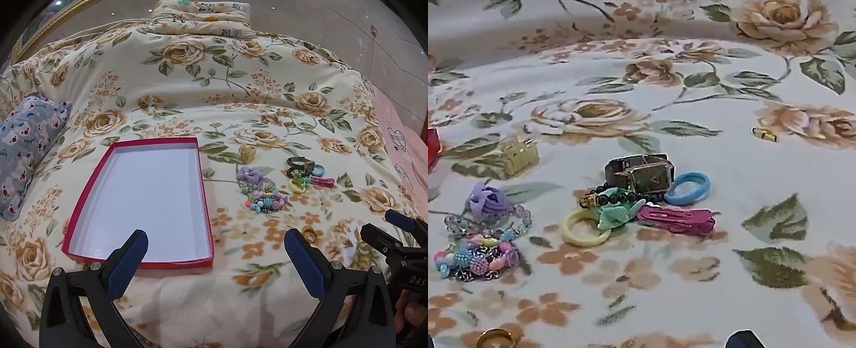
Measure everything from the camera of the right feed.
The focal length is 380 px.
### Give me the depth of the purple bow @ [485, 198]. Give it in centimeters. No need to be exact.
29 centimeters

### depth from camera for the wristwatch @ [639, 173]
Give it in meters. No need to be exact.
0.31 meters

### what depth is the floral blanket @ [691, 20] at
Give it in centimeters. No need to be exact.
61 centimeters

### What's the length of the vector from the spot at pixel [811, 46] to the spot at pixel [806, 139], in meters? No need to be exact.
0.29 meters

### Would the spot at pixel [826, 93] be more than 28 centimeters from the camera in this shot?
yes

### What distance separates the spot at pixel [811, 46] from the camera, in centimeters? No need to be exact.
58 centimeters

